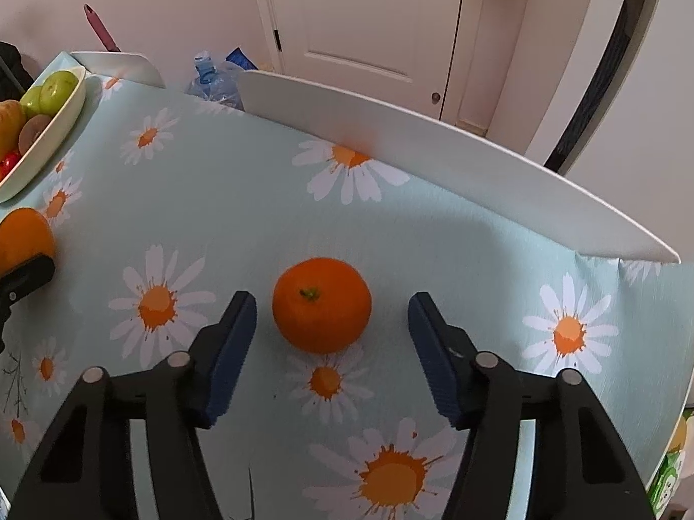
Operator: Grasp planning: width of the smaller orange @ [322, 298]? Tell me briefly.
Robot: Probably around 35 millimeters.
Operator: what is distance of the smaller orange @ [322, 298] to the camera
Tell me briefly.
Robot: Somewhere near 99 millimeters.
